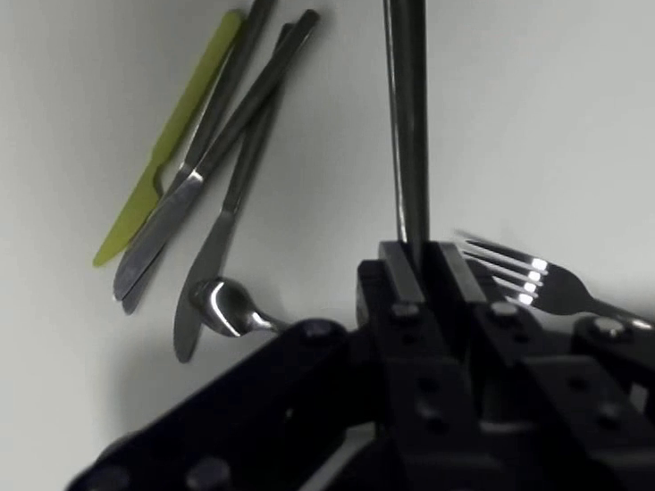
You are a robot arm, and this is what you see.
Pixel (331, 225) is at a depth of 350 millimeters.
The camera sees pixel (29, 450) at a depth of 409 millimeters.
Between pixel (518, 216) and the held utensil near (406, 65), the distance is 177 millimeters.
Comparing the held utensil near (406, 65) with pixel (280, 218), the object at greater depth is pixel (280, 218).
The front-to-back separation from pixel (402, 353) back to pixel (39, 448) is 295 millimeters.
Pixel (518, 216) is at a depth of 326 millimeters.
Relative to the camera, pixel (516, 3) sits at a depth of 318 millimeters.
